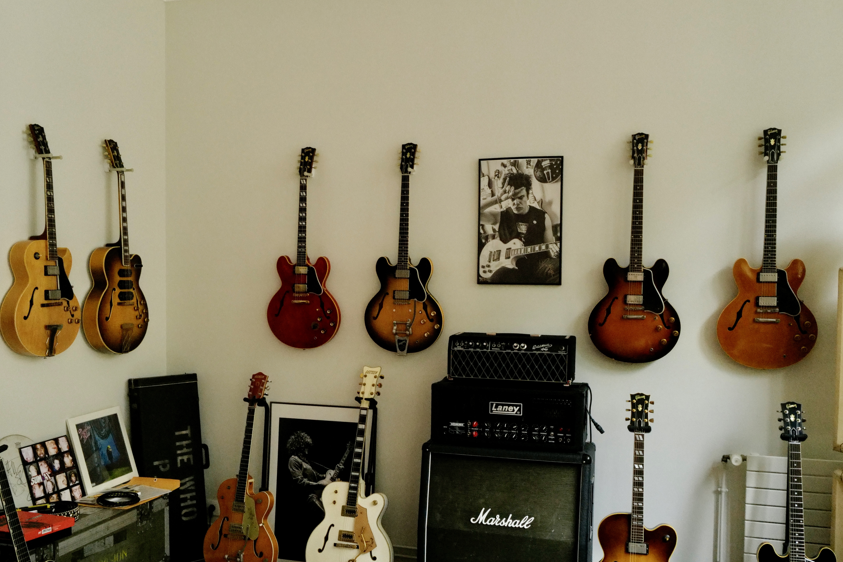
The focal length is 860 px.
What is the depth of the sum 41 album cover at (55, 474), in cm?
391.7
